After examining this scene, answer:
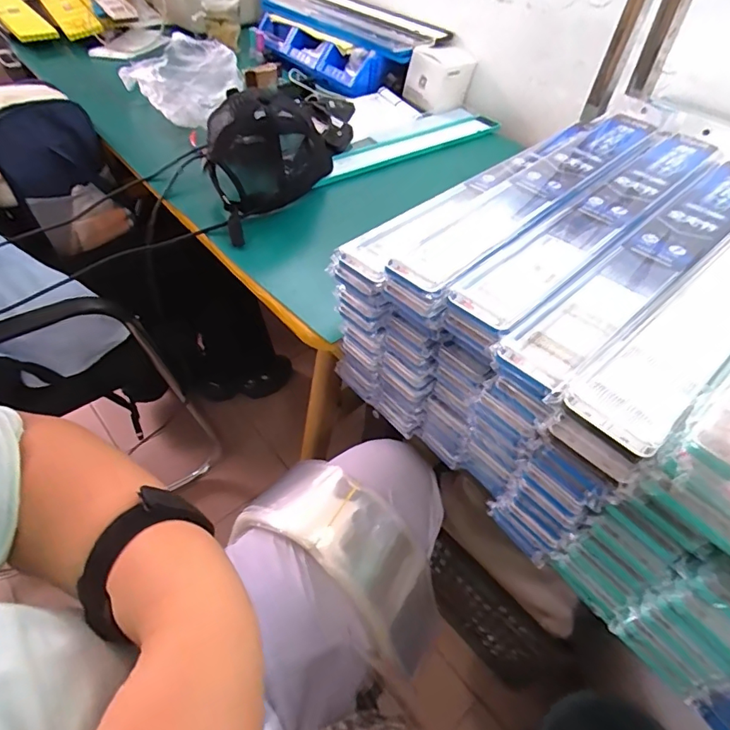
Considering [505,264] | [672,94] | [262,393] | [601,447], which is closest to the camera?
[601,447]

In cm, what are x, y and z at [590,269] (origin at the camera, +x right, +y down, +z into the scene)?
(19.4, -8.3, 42.9)

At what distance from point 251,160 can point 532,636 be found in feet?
2.988

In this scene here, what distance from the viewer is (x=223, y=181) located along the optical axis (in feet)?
2.657

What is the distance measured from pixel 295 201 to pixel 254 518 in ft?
1.545

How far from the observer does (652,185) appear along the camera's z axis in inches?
20.16

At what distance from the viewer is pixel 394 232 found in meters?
0.486

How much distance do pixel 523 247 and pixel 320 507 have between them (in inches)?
12.96

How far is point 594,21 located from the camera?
2.545 feet

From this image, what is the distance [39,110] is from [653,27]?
0.969 metres

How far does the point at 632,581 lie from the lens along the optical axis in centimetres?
38.2

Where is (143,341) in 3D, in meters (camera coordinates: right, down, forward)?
(-0.404, -0.043, 0.883)

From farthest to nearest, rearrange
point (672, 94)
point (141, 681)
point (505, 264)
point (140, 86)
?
point (140, 86)
point (672, 94)
point (505, 264)
point (141, 681)

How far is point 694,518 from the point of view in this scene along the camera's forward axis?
0.285m

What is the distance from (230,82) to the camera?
877 millimetres

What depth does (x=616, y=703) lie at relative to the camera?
0.851 m

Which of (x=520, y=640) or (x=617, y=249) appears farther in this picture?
(x=520, y=640)

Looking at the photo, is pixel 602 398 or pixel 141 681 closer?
pixel 141 681

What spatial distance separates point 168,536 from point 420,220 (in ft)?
1.217

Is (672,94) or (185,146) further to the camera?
(185,146)

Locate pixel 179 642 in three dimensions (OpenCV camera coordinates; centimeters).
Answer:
(-7.3, 10.9, 19.6)

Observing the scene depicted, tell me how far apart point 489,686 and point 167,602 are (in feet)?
3.181

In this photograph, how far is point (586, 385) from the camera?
1.052ft
